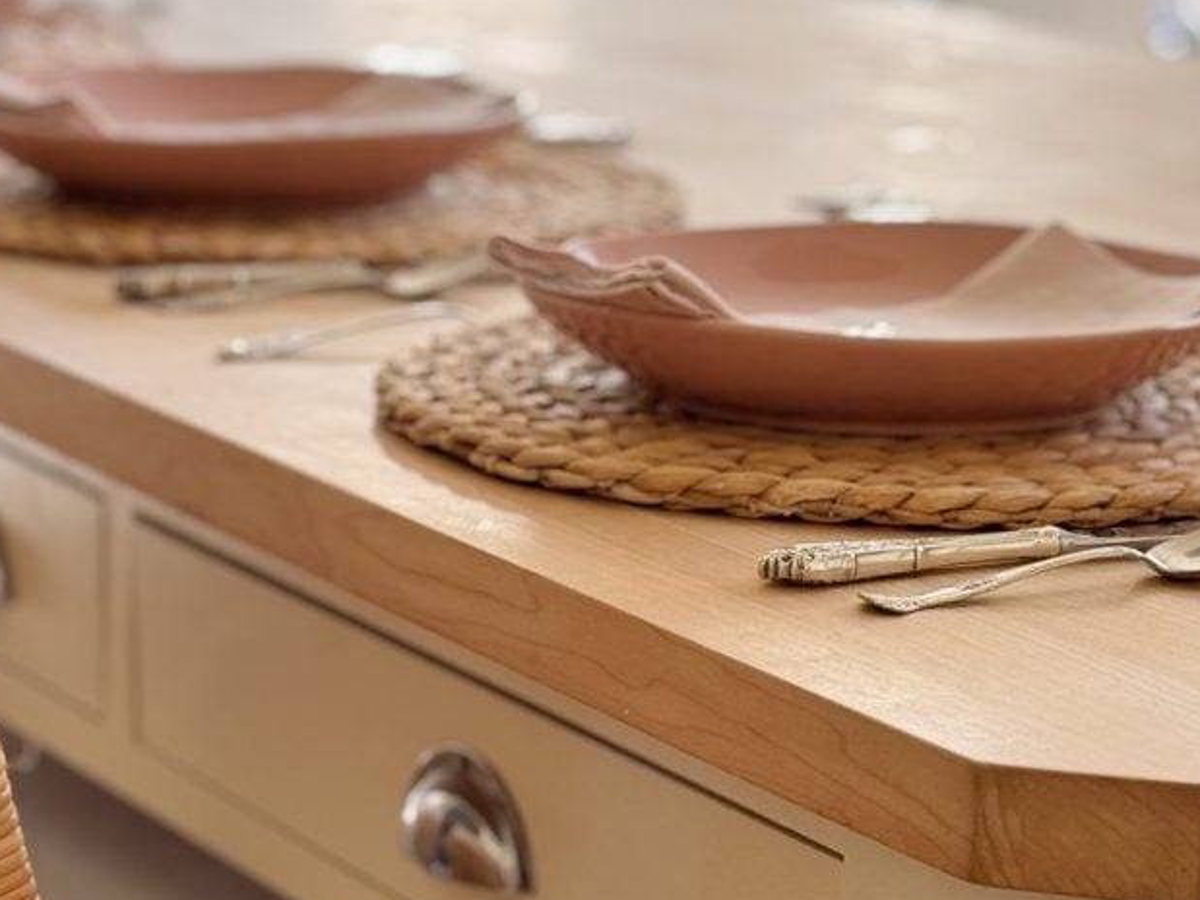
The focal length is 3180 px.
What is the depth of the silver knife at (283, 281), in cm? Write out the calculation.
Opposite edges: (113, 293), (498, 276)
Actual span parallel to the image plane ≈ 16.1 cm
Apparent span = sqrt((498 - 113)^2 + (293 - 276)^2) = 385 px
Distance = focal length * actual span / apparent span = 3180 * 16.1 / 385 = 133.0 cm
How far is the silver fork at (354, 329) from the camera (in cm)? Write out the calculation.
Opposite edges: (214, 357), (463, 309)
Actual span parallel to the image plane ≈ 10.0 cm
Apparent span = sqrt((463 - 214)^2 + (357 - 309)^2) = 254 px
Distance = focal length * actual span / apparent span = 3180 * 10.0 / 254 = 125.2 cm
